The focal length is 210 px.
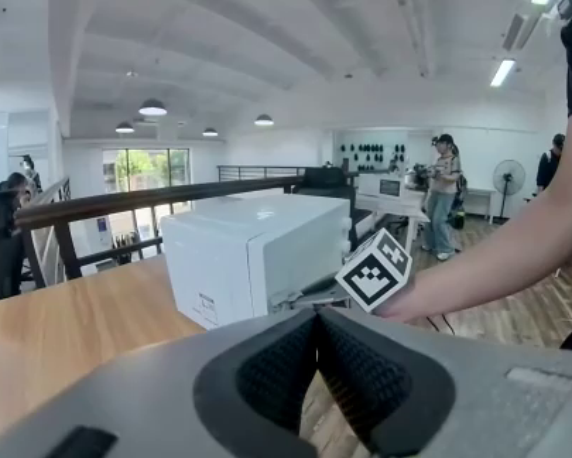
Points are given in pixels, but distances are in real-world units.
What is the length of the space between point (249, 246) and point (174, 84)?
639.4cm

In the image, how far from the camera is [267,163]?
634.7 cm

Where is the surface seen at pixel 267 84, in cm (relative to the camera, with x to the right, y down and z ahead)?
(-61.6, -396.3, 512.2)

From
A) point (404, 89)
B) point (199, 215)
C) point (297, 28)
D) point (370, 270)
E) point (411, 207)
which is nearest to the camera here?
point (370, 270)

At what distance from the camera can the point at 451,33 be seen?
6.647ft

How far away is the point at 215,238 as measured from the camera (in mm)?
364

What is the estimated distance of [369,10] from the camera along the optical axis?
2103 mm

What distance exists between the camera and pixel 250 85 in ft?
17.719

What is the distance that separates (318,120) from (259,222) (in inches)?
229.18

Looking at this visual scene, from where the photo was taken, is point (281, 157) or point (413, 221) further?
point (281, 157)

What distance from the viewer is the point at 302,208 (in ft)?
1.789

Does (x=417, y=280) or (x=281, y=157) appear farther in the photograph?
(x=281, y=157)

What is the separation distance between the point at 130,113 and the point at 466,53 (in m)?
8.770

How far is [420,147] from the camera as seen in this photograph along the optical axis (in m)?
4.455

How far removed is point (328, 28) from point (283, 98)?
2.949 m

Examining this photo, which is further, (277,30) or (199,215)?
(277,30)

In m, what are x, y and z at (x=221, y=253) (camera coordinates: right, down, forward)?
(-0.110, 0.043, 0.365)

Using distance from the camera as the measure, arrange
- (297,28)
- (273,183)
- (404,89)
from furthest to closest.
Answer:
(404,89), (297,28), (273,183)

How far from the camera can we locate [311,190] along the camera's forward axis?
164.3 cm

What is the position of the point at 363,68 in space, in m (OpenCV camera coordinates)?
(1.889, -4.076, 4.270)

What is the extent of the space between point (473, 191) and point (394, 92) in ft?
10.399

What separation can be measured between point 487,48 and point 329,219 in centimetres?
499.3

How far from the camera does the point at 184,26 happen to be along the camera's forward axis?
2692mm
